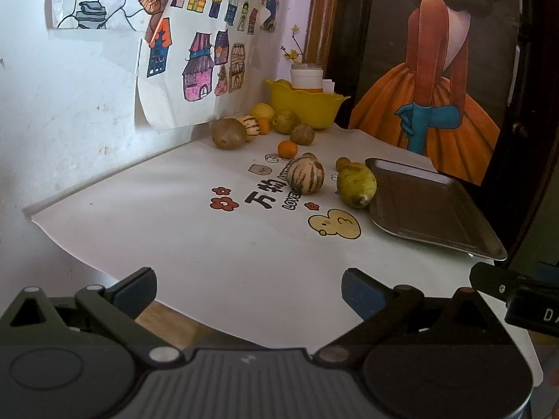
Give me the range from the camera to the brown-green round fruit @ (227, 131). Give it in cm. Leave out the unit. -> 45.9
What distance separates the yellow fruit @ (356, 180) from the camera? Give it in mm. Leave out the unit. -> 334
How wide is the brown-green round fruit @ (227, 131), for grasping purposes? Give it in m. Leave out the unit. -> 0.058
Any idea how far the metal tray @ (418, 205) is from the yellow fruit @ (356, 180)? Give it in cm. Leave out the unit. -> 15.3
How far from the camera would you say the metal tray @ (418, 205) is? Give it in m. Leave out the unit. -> 0.397
